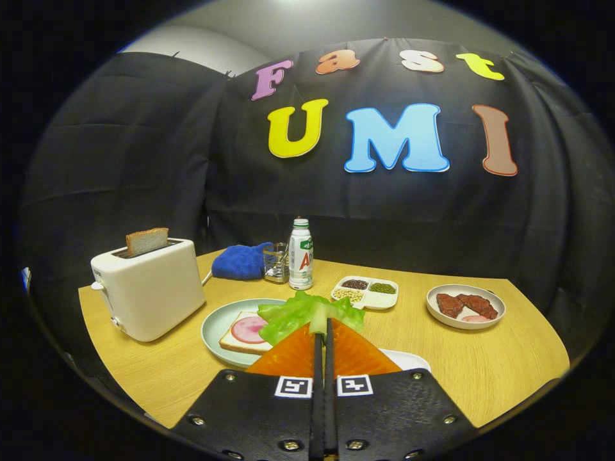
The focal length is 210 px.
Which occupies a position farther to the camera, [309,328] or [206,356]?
[206,356]

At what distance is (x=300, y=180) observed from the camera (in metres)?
0.81

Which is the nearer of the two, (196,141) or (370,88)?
(370,88)

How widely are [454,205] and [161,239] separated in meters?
0.78

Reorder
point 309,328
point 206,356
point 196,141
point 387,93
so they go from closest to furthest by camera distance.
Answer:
point 309,328 < point 206,356 < point 387,93 < point 196,141

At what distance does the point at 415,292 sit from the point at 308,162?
649 millimetres

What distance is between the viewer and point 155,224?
2.908ft

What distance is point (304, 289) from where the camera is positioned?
0.54 m

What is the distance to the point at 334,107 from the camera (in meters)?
0.70

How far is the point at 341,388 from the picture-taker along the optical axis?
2.24 inches

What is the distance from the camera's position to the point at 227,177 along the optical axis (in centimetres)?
102.4

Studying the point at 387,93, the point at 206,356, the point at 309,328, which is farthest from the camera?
the point at 387,93

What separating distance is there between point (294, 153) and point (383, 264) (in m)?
0.61

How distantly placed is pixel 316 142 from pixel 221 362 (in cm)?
83.2

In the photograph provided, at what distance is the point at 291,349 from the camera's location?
0.10 meters

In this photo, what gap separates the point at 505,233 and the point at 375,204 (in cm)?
47.9

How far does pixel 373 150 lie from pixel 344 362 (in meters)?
0.71

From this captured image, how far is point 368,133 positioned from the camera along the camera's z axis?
644mm

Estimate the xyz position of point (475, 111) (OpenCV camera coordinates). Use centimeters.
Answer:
(55.9, -49.0, 42.6)

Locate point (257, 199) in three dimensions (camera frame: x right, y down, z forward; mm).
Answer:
(-227, -162, 930)

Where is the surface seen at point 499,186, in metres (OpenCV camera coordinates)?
(0.605, -0.174, 0.446)

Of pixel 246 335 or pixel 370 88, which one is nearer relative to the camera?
pixel 246 335

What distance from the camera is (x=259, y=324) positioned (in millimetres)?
334
